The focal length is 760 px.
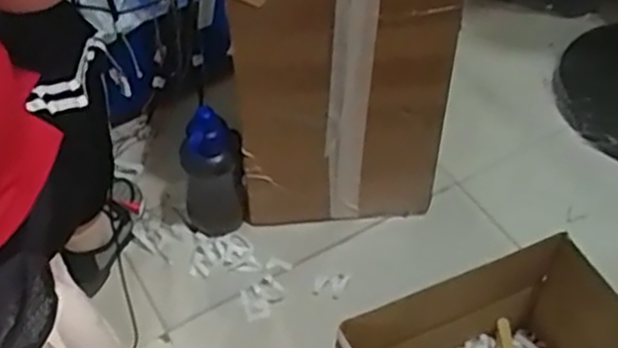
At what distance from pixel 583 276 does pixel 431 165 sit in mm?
314

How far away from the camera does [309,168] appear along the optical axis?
1256 mm

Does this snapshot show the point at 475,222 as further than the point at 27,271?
Yes

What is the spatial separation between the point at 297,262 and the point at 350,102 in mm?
307

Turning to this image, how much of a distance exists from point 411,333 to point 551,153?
2.246 ft

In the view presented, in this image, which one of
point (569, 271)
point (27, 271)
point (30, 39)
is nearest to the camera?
point (27, 271)

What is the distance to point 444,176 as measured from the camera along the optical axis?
148.0cm

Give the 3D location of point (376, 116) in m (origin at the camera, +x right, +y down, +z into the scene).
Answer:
(0.108, -0.094, 1.230)

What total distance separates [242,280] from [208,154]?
0.748 ft

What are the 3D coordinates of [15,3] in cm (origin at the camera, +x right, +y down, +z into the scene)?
(-25.4, -14.8, 64.3)

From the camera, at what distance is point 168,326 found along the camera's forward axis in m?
1.234

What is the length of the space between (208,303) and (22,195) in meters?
0.665

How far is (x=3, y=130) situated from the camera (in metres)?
0.620

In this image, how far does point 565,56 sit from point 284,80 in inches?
34.38

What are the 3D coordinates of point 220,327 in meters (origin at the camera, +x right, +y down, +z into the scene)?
(-0.144, 0.250, 1.240)

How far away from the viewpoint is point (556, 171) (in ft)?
5.116

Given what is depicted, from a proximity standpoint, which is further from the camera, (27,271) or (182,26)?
(182,26)

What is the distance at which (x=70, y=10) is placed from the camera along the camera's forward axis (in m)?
1.055

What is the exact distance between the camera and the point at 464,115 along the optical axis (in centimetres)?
157.0

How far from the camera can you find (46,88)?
74.6cm

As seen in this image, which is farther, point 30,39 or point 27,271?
point 30,39

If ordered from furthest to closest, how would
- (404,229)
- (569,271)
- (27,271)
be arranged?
(404,229) → (569,271) → (27,271)

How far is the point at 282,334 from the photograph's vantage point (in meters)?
1.228
